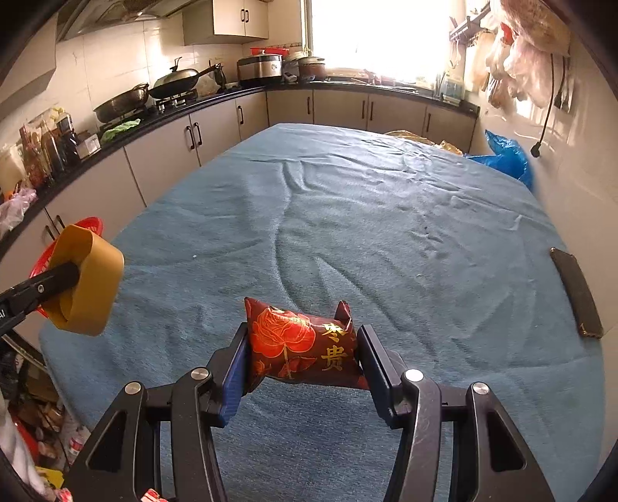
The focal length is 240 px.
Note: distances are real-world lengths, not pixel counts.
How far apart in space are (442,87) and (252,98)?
1.408m

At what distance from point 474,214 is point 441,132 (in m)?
1.297

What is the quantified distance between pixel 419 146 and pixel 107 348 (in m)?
0.648

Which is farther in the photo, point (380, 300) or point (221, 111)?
point (221, 111)

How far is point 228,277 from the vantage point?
20.0 centimetres

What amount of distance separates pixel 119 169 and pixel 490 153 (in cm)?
166.0

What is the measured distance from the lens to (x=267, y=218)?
0.845 ft

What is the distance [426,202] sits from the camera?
0.285m

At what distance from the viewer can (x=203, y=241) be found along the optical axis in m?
0.234

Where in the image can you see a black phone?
(576, 294)

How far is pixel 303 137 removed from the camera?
468 millimetres

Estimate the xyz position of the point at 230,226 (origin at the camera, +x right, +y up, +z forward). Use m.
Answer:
(-0.082, 0.044, 0.250)

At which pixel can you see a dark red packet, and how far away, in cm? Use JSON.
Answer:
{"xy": [305, 350], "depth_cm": 9.2}

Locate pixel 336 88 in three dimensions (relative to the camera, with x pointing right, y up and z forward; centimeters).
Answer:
(20.3, 114.5, 119.7)

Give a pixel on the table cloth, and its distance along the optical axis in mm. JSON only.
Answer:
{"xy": [386, 239], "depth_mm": 232}

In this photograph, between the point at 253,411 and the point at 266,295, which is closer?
the point at 253,411

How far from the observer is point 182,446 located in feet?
0.134

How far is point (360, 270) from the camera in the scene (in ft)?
0.673

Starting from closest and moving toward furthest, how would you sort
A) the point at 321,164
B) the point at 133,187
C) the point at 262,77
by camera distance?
the point at 321,164
the point at 133,187
the point at 262,77

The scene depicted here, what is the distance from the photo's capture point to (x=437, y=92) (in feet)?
4.039
